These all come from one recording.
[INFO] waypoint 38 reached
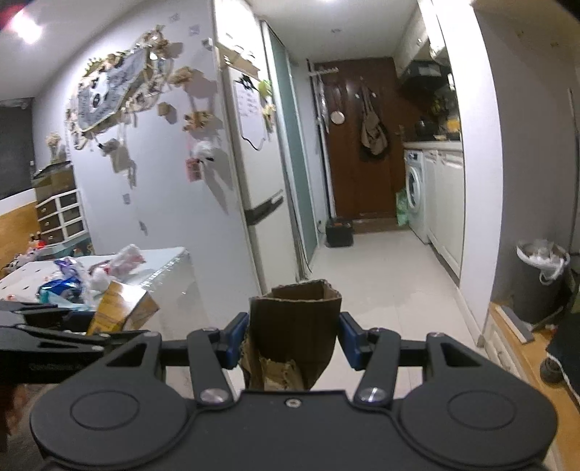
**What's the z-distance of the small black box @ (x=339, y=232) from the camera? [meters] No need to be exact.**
Roughly 2.5 m from the viewpoint.

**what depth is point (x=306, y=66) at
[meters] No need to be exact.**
I'd estimate 2.4 m.

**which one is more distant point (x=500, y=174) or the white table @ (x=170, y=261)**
The more distant is point (x=500, y=174).

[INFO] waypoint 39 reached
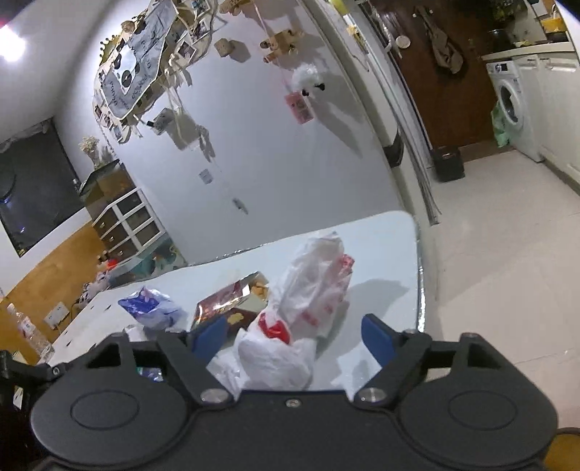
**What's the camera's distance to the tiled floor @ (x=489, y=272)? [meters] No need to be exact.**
Maybe 1.0 m.

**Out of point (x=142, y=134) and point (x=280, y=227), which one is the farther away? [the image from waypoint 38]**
Point (x=280, y=227), I'd say.

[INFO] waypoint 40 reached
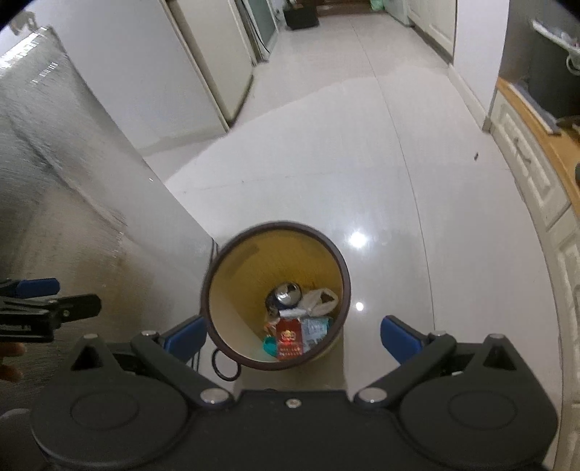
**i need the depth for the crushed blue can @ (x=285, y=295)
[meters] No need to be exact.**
Depth: 0.6 m.

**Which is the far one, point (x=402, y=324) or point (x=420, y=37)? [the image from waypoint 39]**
It's point (x=420, y=37).

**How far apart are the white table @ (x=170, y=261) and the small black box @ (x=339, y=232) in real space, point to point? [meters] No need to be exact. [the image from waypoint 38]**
My estimate is 2.1 m.

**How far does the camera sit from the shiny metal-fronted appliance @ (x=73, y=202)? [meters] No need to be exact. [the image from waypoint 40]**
Depth: 0.3 m.

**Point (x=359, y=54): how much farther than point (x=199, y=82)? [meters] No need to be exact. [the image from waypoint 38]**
Close to 1.4 m.

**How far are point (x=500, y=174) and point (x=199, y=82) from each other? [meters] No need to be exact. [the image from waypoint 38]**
My estimate is 1.3 m.

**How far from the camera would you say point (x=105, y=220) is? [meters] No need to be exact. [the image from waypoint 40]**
The depth is 0.4 m.

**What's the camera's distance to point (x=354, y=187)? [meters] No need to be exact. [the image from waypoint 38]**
Depth: 3.0 m.

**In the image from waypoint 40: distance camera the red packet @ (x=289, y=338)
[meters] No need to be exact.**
It's 0.5 m away.

